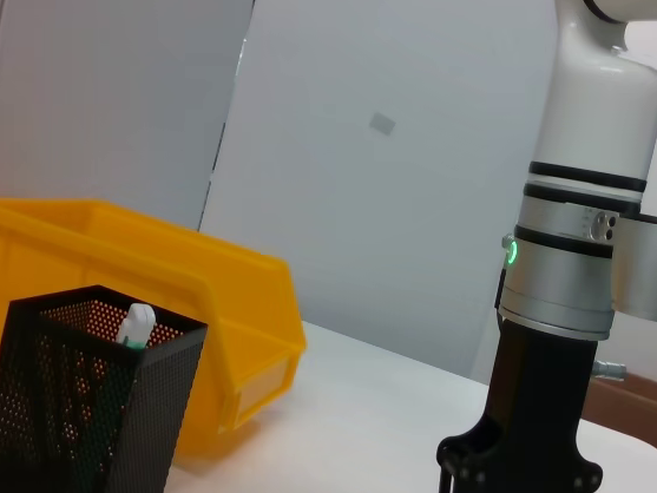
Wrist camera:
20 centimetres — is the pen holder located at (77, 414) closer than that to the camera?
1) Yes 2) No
2) No
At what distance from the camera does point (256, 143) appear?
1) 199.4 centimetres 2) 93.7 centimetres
2) 93.7 centimetres
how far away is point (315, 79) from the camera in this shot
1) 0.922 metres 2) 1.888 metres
1) 0.922 metres
